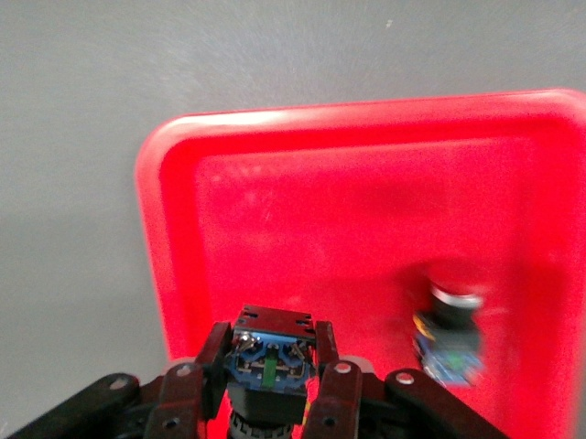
<question>What's the distance from my viewpoint to point [177, 423]? Measure in centimeters. Round it.</question>
<answer>Around 9 cm</answer>
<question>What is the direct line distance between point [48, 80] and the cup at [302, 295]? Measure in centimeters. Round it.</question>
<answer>Not in view</answer>
<question>Does the photo show a red button? (yes/no)</question>
<answer>Yes</answer>
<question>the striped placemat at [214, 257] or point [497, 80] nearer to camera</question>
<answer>Can't see any striped placemat</answer>
